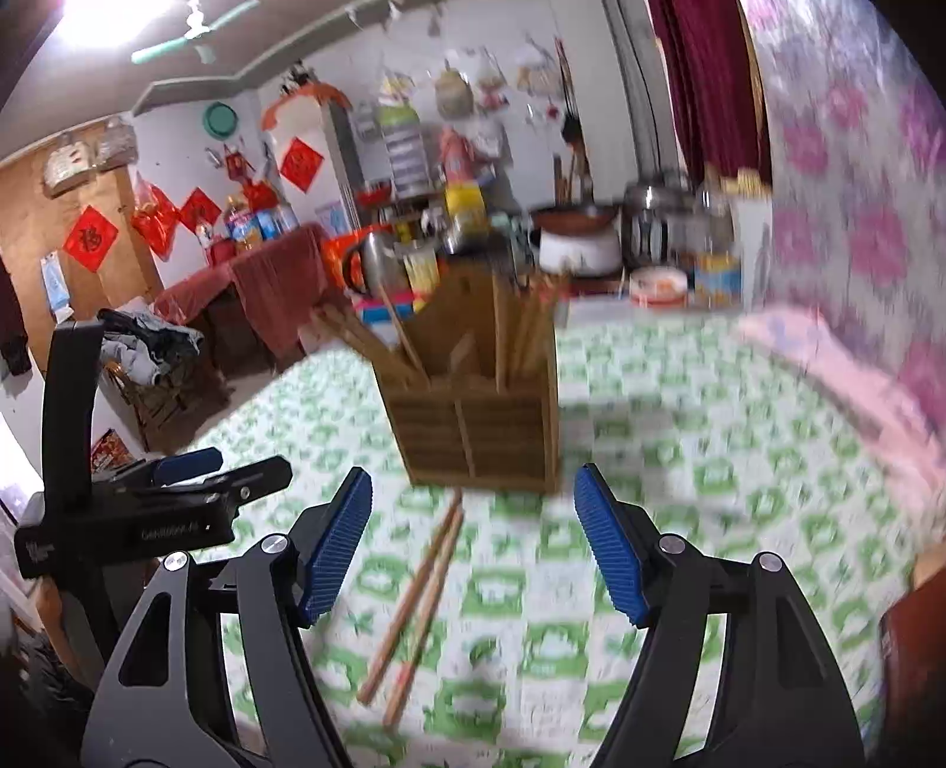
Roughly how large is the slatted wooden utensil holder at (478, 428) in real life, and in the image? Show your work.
Physical span ≈ 19.7 cm
Edges: (467, 266), (467, 487)
Span in the image = 487 − 266 = 221 px
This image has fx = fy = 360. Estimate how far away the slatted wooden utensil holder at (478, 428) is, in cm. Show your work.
Distance from the camera = focal length × physical span / span in the image = 360 × 19.7 / 221 = 32.1 cm
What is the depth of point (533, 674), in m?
0.168
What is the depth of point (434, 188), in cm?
199.2
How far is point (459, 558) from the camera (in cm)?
26.4
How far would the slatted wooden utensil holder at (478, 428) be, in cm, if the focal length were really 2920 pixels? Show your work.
Distance from the camera = focal length × physical span / span in the image = 2920 × 19.7 / 221 = 260.3 cm
